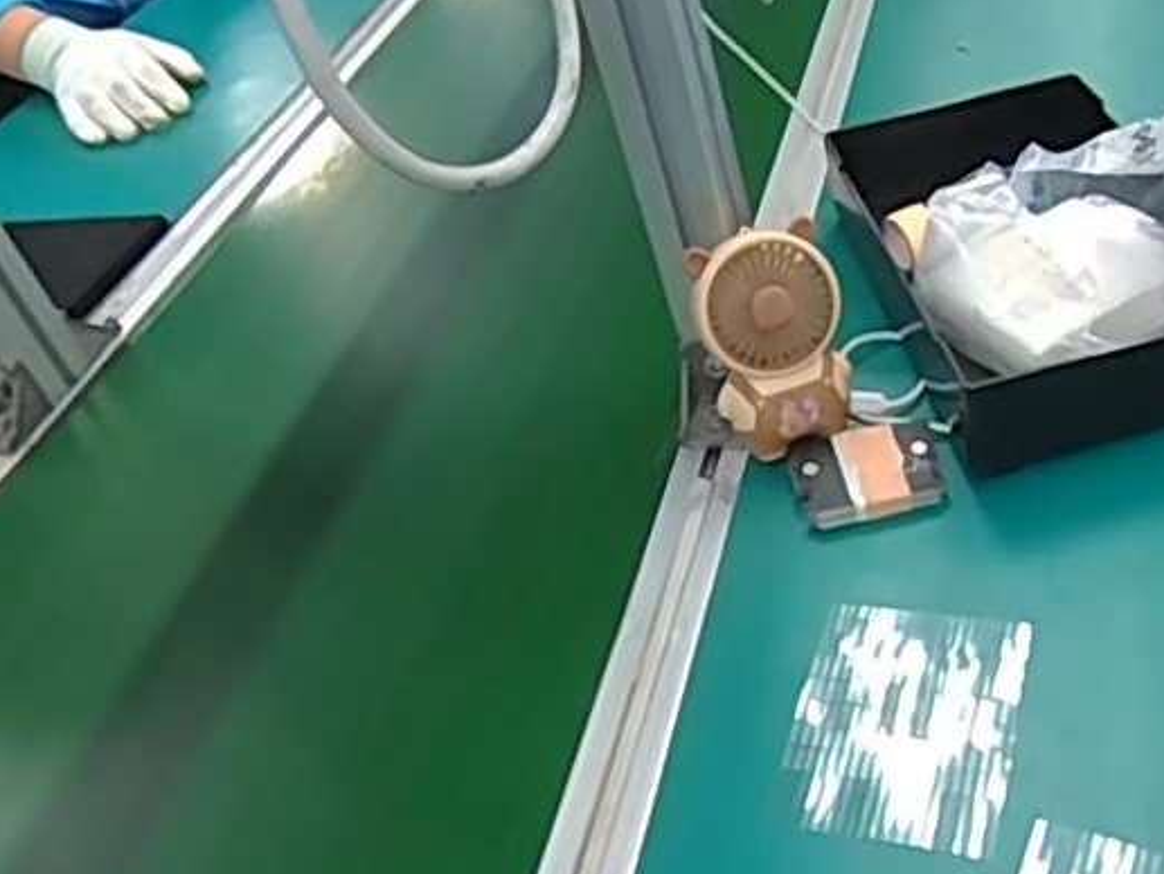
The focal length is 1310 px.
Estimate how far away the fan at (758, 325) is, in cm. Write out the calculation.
Endpoints: (749, 229), (802, 441)
True size ≈ 10.5 cm
Size in pixels = √((802 - 749)² + (441 - 229)²) = 219 px
Distance from the camera = focal length × true size / size in pixels = 1310 × 10.5 / 219 = 62.8 cm
